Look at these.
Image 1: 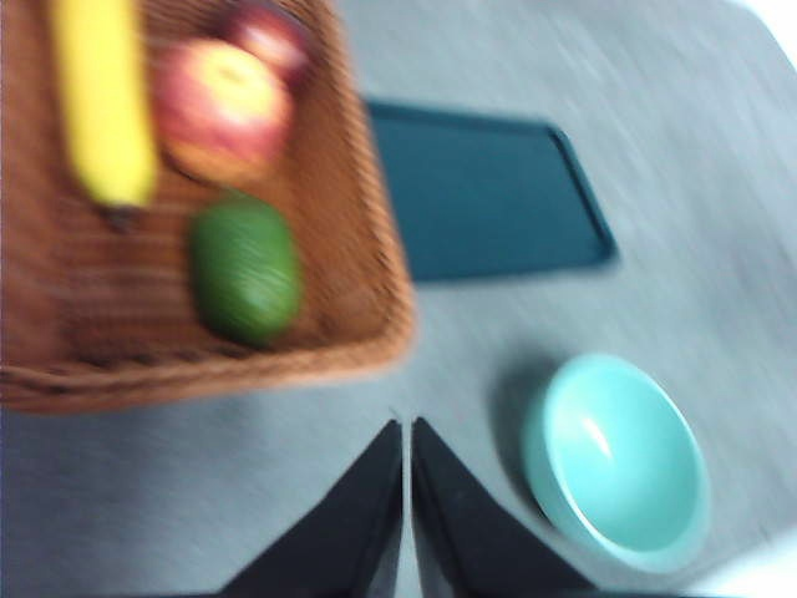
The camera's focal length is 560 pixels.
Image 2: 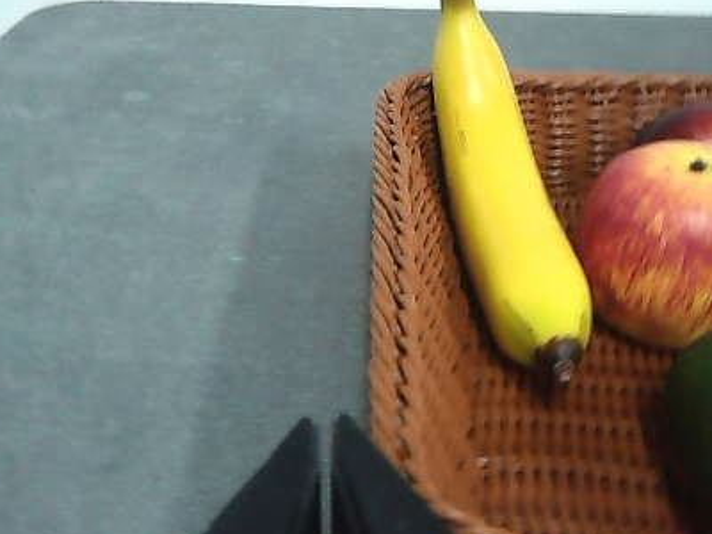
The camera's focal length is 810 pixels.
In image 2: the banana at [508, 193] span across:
4 centimeters.
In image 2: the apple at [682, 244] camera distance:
28 centimeters.
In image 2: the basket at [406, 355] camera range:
23 centimeters.
